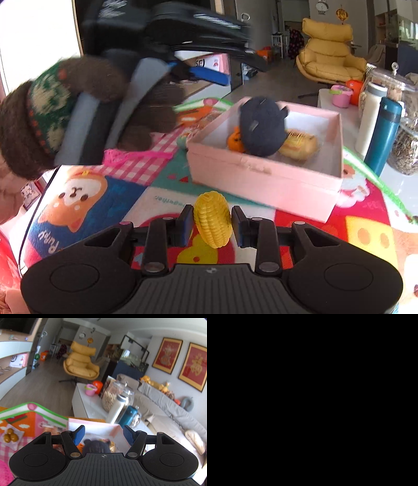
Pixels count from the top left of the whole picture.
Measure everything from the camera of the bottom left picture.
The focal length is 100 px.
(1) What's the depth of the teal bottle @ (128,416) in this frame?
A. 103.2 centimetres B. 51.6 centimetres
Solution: B
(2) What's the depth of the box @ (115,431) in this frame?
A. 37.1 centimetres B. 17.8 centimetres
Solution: A
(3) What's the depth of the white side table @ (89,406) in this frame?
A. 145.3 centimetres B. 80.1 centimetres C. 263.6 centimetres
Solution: B
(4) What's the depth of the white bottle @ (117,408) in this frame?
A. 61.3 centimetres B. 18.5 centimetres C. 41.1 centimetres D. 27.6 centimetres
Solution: A
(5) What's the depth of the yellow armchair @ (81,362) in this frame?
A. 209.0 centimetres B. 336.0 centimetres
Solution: A
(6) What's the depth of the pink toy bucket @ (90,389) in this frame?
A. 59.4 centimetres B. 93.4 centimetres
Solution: B
